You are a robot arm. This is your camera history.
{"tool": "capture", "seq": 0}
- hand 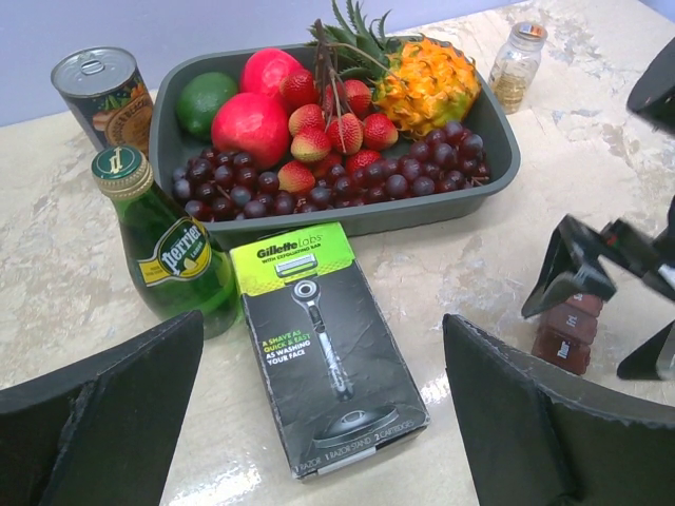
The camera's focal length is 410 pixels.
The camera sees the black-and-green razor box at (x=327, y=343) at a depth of 30 centimeters.
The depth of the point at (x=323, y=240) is 35 centimeters.
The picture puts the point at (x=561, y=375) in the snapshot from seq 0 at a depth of 9 centimeters.
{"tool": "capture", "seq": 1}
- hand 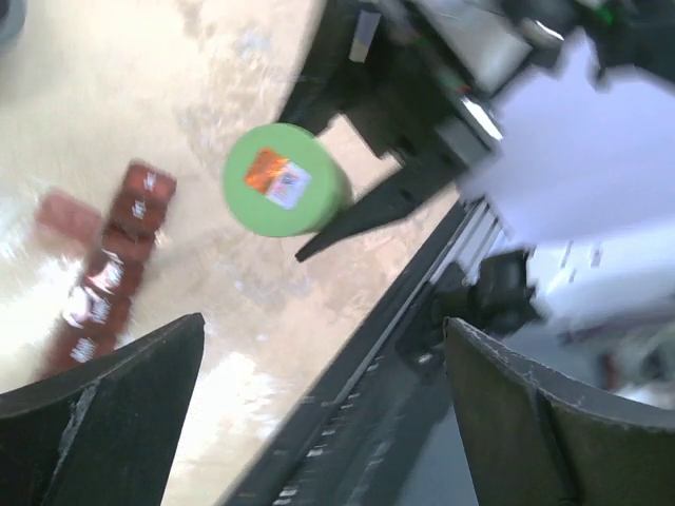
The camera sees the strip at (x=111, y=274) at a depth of 30 centimeters.
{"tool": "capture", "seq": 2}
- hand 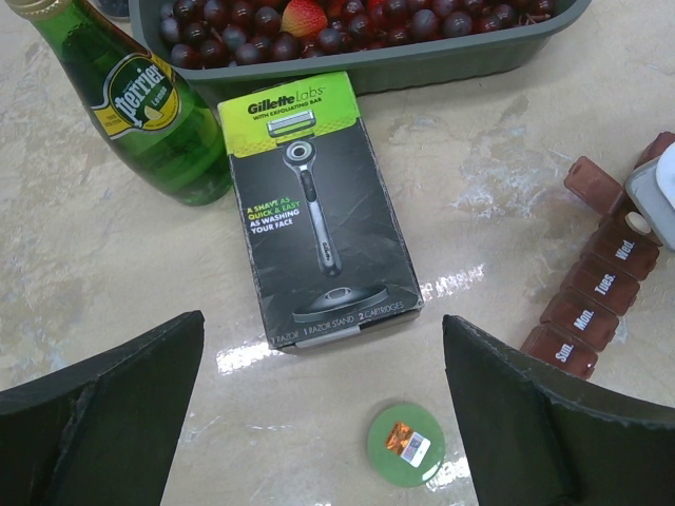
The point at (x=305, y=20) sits 33 centimeters from the camera.
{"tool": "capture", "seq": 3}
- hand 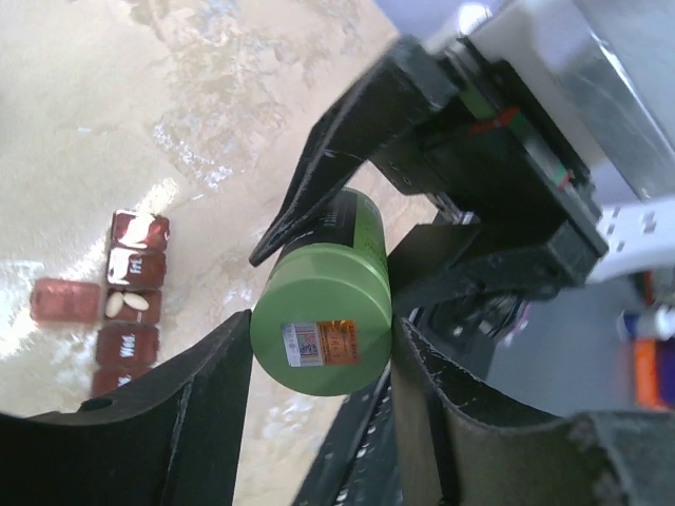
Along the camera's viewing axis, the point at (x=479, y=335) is 51 centimeters out.
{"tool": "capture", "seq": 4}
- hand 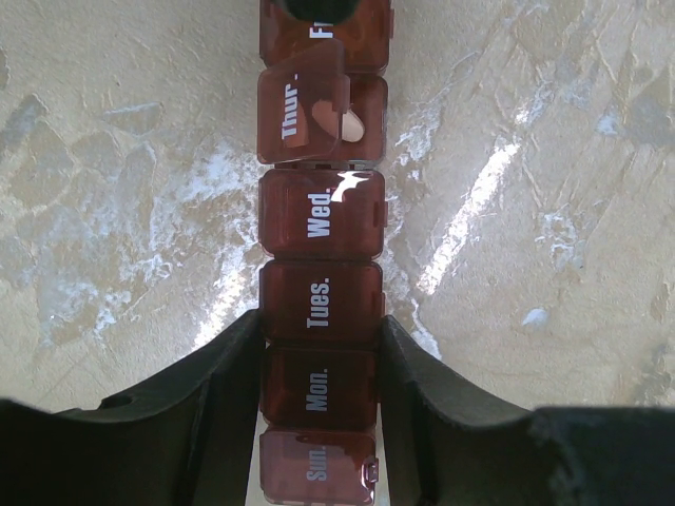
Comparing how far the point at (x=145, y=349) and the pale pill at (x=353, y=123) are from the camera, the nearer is the pale pill at (x=353, y=123).
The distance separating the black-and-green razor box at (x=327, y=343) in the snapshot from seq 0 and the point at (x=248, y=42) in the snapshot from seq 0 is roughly 43 centimeters.
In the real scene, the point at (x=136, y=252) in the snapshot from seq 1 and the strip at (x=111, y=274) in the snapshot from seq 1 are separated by 3 centimeters, point to point.
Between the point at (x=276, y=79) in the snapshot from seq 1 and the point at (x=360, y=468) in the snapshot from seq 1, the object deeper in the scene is the point at (x=276, y=79) in the snapshot from seq 1.
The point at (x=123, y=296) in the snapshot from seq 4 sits 15 centimeters from the camera.
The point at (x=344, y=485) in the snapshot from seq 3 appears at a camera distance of 38 centimeters.
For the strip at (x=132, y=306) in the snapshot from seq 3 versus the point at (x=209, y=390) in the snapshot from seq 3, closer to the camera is the point at (x=209, y=390) in the snapshot from seq 3.
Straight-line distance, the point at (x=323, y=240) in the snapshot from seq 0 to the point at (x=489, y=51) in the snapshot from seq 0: 44 centimeters.
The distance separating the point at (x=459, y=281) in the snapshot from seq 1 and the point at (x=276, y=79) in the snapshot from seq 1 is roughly 37 centimeters.
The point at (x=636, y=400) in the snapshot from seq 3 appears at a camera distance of 71 centimeters.
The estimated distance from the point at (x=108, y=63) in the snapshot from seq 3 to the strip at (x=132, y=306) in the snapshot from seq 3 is 21 centimeters.
